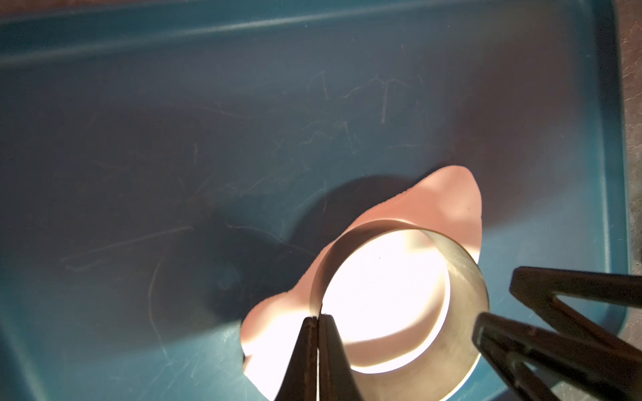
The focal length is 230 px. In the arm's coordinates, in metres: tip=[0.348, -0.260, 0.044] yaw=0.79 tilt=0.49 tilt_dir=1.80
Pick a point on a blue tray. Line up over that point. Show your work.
Blue tray: pixel (206, 130)
Going straight down, the gripper lands at: (308, 301)
Offset right in the picture ~ -0.046 m
Offset up in the picture ~ 0.079 m
Picture right, in the arm's axes = (cos(yaw), sin(yaw)) = (cos(0.79), sin(0.79)) = (0.704, 0.710)
Picture up, in the arm's axes = (-sin(yaw), cos(yaw)) = (-0.710, 0.704)
Move = offset right * picture right + offset up * picture up = -0.046 * (0.704, 0.710) + 0.079 * (-0.710, 0.704) = (-0.088, 0.023) m
Goal = tip + move = (0.348, -0.260) + (-0.088, 0.023) = (0.260, -0.237) m
Distance to move = sqrt((-0.088)**2 + 0.023**2) = 0.091 m
Lined up to begin with (within 0.02 m)? 0.091 >= 0.02, so no
